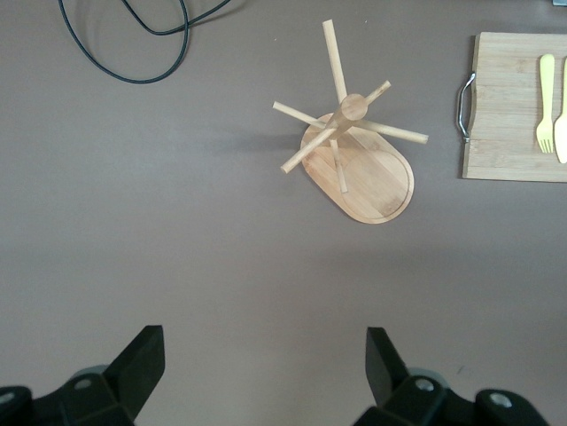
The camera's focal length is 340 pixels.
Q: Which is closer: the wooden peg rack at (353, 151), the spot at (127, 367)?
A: The spot at (127, 367).
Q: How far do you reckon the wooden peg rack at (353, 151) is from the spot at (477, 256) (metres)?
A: 0.296 metres.
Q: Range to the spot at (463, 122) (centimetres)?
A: 58.6 centimetres.
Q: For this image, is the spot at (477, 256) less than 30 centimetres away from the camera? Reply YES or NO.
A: NO.
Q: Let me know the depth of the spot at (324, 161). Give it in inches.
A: 23.3 inches.
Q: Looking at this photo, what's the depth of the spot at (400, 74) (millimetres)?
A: 582 millimetres.
